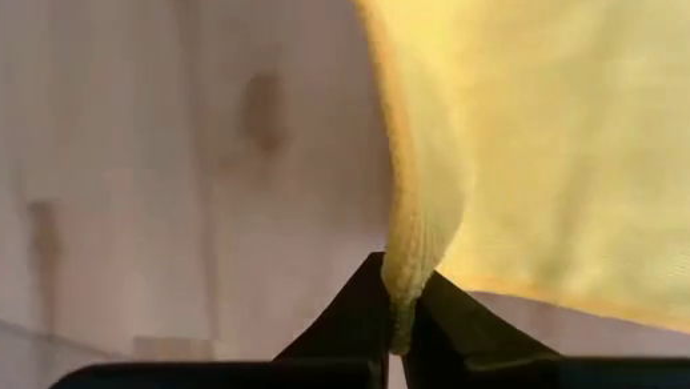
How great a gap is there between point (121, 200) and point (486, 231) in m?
0.154

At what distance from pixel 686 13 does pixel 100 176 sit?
23.3 centimetres

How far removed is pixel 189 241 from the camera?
0.614ft

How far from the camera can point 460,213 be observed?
16.4cm

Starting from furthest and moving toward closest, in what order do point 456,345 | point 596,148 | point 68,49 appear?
point 68,49
point 596,148
point 456,345

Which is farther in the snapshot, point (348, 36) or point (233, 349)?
point (233, 349)

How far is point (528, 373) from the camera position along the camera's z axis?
4.0cm

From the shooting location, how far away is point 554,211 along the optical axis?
0.159 metres

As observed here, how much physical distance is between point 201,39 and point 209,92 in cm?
2.1

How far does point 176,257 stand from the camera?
0.189m

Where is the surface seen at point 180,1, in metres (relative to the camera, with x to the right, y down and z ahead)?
(-0.065, -0.077, 0.173)

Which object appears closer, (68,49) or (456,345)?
(456,345)

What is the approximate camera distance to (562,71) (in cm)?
15.3

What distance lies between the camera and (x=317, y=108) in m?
0.171

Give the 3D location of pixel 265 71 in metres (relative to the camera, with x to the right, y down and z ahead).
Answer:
(-0.031, -0.049, 0.172)

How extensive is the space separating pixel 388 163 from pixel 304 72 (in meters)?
0.048

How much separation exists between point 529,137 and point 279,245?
10.7cm

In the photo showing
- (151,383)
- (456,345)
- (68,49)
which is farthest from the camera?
(68,49)

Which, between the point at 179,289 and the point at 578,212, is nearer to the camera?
the point at 578,212

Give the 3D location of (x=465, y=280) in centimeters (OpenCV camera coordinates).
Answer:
(4.8, 3.4, 16.9)

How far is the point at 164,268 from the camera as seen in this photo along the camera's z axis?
0.191m

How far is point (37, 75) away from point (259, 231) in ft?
0.382

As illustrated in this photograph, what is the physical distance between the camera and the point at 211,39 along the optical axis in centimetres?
17.3
